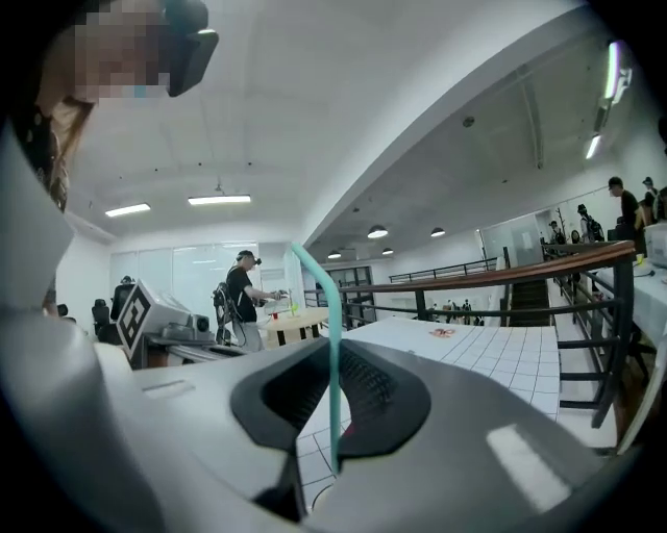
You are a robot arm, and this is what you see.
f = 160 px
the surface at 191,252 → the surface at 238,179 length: 2.07 meters
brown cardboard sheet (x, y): not in frame
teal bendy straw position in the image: 334,345
